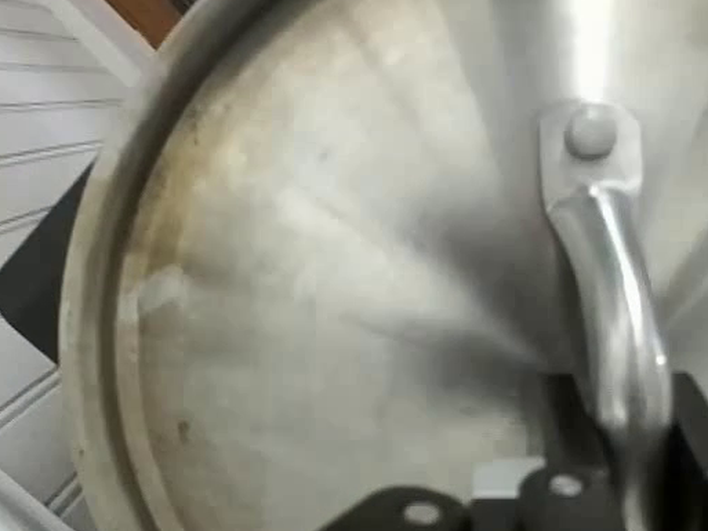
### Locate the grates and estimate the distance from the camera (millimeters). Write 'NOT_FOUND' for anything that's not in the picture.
NOT_FOUND

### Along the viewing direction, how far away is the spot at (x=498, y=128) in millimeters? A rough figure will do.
Approximately 176 millimetres.

